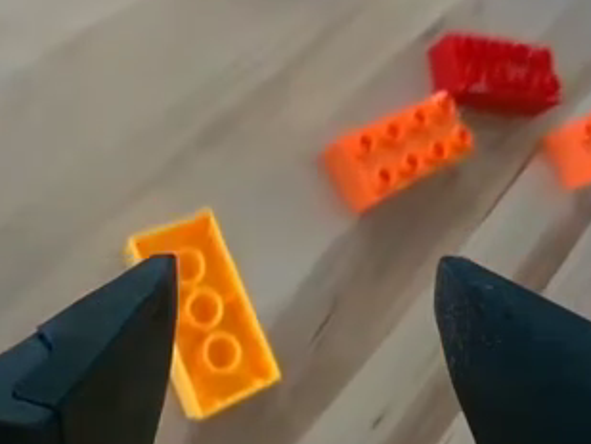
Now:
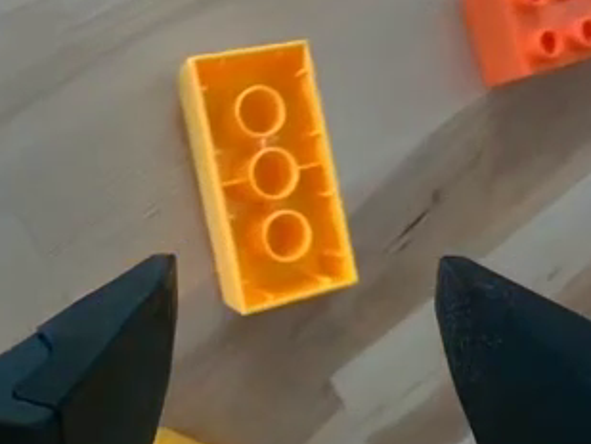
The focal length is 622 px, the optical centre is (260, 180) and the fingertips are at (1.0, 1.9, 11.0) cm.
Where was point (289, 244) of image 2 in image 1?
[225, 358]
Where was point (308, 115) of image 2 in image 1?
[222, 262]
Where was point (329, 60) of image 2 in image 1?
[231, 219]
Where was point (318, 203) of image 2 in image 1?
[242, 324]
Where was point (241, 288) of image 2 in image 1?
[196, 399]
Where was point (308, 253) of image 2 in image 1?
[241, 363]
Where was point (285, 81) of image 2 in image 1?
[201, 241]
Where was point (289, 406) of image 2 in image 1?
out of view
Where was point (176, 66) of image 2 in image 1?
[122, 244]
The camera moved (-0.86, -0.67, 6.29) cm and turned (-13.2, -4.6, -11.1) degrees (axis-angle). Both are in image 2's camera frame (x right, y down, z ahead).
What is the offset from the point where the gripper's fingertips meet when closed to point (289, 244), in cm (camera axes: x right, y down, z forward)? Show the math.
In image 1: (225, 358)
Lens distortion: small
With the camera's turn undone = (225, 358) rotated by (13.2, 4.6, 11.1) degrees = (257, 206)
Parallax in y = 206 - 244 = -38 px
Pixels from centre = 206 - 180 = 26 px
Depth = (focal length * move down - pixels from centre * move ahead) / parallax = (622 * (-0.67) - 26 * 6.29) / (-38) = (-416.74 - 163.54) / (-38) = -580.28 / (-38) = 15.3 cm
Right of the camera = (x - centre x) * depth / focal length = (289 - 260) * 15.3 / 622 = 0.7 cm
Down from the camera = (y - centre y) * depth / focal length = (244 - 180) * 15.3 / 622 = 1.6 cm
Offset = (right, down, depth) - fingertips = (0.7, 1.6, 15.3) - (1.0, 1.9, 11.0) = (-0.3, -0.3, 4.3) cm
Would the fingertips close on that exact spot? no
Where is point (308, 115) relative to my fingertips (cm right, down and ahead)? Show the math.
In image 1: (222, 262)
Lens distortion: small
With the camera's turn undone = (222, 262) rotated by (13.2, 4.6, 11.1) degrees = (271, 115)
Parallax in x = 271 - 308 = -37 px
Pixels from centre = 271 - 260 = 11 px
Depth = (focal length * move right - pixels from centre * move ahead) / parallax = (622 * (-0.86) - 11 * 6.29) / (-37) = (-534.92 - 69.19) / (-37) = -604.11 / (-37) = 16.3 cm
Right of the camera = (x - centre x) * depth / focal length = (308 - 260) * 16.3 / 622 = 1.3 cm
Down from the camera = (y - centre y) * depth / focal length = (115 - 180) * 16.3 / 622 = -1.7 cm
Offset = (right, down, depth) - fingertips = (1.3, -1.7, 16.3) - (1.0, 1.9, 11.0) = (0.3, -3.6, 5.3) cm
Would the fingertips close on that exact spot? no
